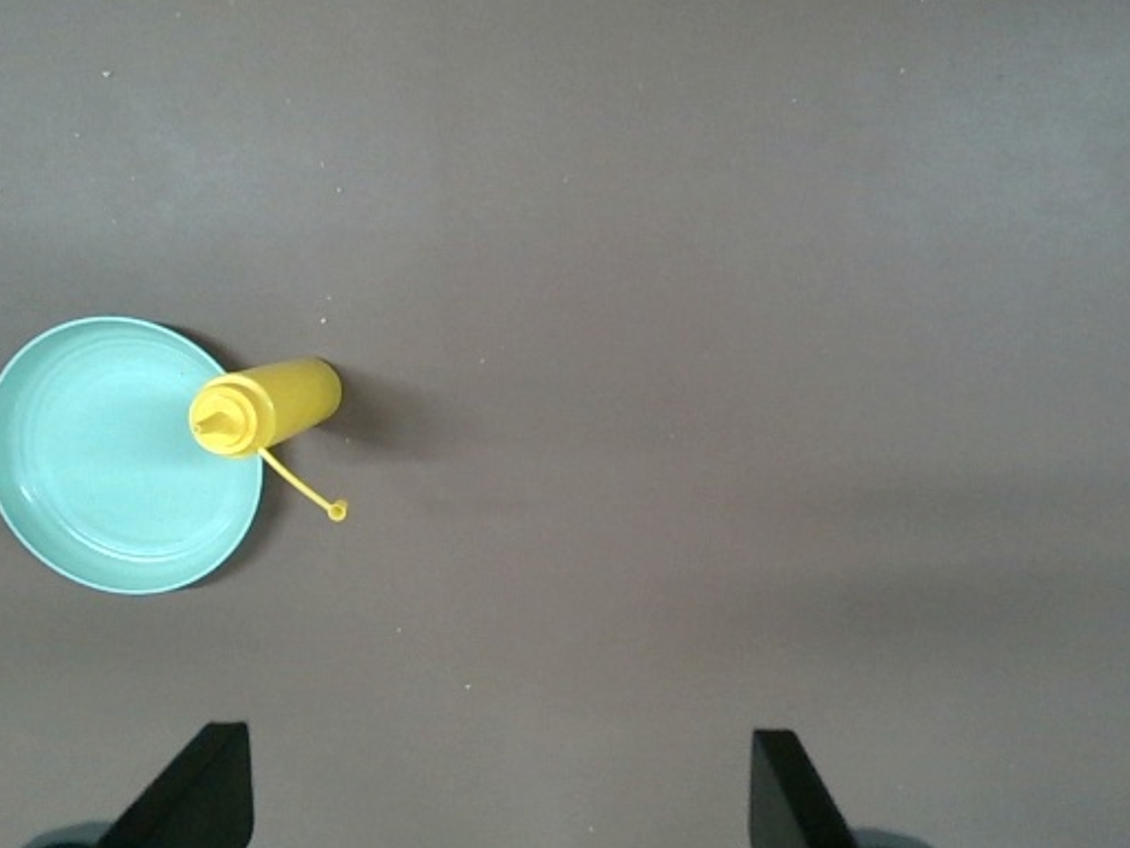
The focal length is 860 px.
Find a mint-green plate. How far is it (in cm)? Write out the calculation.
Location: (102, 479)
Edges: (62, 324), (172, 589)
Size in the image = √((172 - 62)² + (589 - 324)²) = 287 px
Actual size ≈ 19.9 cm
Distance = focal length · actual size / size in the image = 860 · 19.9 / 287 = 59.6 cm
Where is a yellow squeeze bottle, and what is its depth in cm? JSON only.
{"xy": [243, 412], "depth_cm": 45.4}
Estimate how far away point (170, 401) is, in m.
0.60
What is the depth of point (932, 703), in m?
0.64
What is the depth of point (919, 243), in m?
0.58
